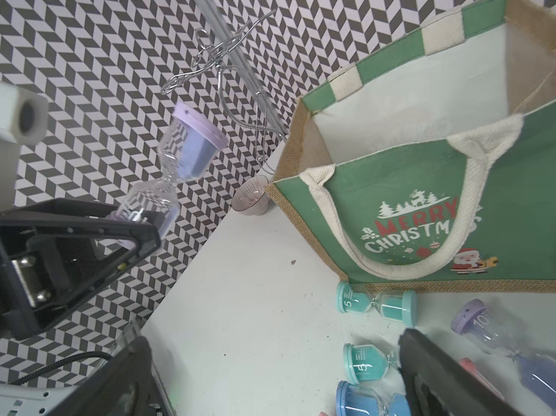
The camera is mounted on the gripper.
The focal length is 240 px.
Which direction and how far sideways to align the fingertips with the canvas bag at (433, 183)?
Close to 14.0 cm right.
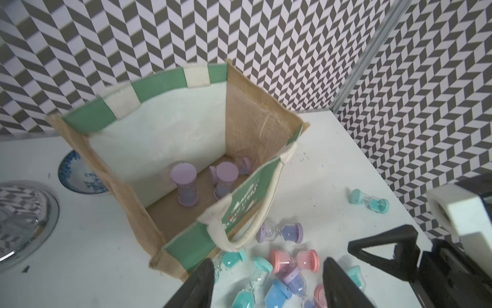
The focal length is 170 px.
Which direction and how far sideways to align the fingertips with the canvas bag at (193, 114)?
Close to 11.7 cm left.
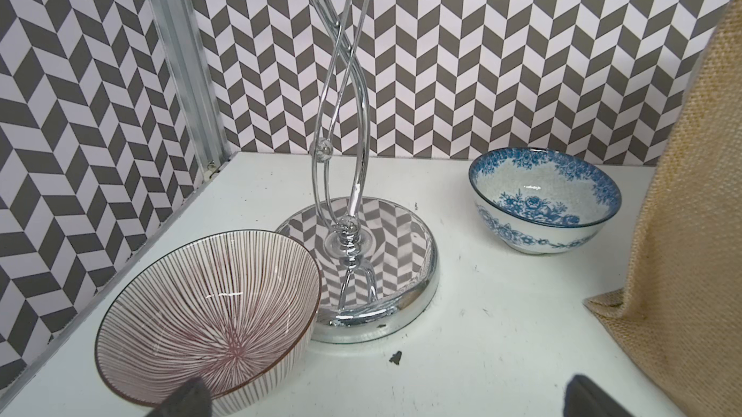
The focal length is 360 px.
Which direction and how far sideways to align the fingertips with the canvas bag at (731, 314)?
Close to 17.9 cm right.
